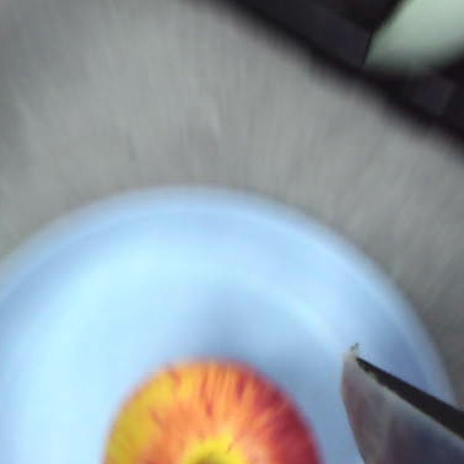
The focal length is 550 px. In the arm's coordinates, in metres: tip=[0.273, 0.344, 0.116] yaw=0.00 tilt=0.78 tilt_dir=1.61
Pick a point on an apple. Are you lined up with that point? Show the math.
Apple: pixel (210, 444)
Going straight down, the gripper lands at: (161, 403)
Gap right in the picture ≈ 0.016 m
Gap up in the picture ≈ -0.013 m
Picture right, in the arm's axes = (cos(yaw), sin(yaw)) = (cos(0.00), sin(0.00)) = (1.000, 0.000)
Picture up, in the arm's axes = (-sin(yaw), cos(yaw)) = (0.000, 1.000)
Move = gap right * picture right + gap up * picture up = 0.016 * (1.000, 0.000) + (-0.013) * (0.000, 1.000) = (0.016, -0.013) m
Goal = tip + move = (0.273, 0.344) + (0.016, -0.013) = (0.289, 0.331) m
Length of the move = sqrt(0.016^2 + (-0.013)^2) = 0.021 m
Lined up (within 0.02 m)? 0.021 >= 0.02, so no
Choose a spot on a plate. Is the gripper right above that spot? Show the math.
Plate: pixel (146, 279)
Going straight down, the gripper lands at: (161, 403)
Gap right in the picture ≈ -0.008 m
Gap up in the picture ≈ 0.062 m
Picture right, in the arm's axes = (cos(yaw), sin(yaw)) = (cos(0.00), sin(0.00)) = (1.000, 0.000)
Picture up, in the arm's axes = (-sin(yaw), cos(yaw)) = (0.000, 1.000)
Move = gap right * picture right + gap up * picture up = -0.008 * (1.000, 0.000) + 0.062 * (0.000, 1.000) = (-0.008, 0.062) m
Goal = tip + move = (0.273, 0.344) + (-0.008, 0.062) = (0.265, 0.406) m
Length of the move = sqrt((-0.008)^2 + 0.062^2) = 0.063 m
Lined up (within 0.02 m)? 0.063 >= 0.02, so no
